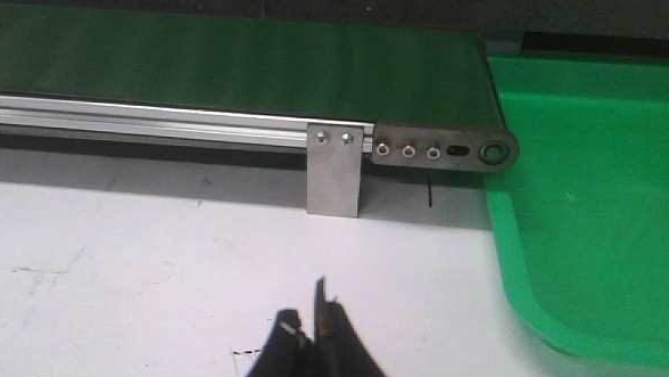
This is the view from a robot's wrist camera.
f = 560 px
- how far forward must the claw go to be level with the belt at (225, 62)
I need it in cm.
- 29.7 cm
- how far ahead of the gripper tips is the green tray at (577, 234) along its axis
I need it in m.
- 0.224 m
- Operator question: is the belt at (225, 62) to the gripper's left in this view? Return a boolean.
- True
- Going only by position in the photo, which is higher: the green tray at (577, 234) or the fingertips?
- The green tray at (577, 234)
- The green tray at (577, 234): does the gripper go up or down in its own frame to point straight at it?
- Down
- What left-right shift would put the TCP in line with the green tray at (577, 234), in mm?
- 167 mm right
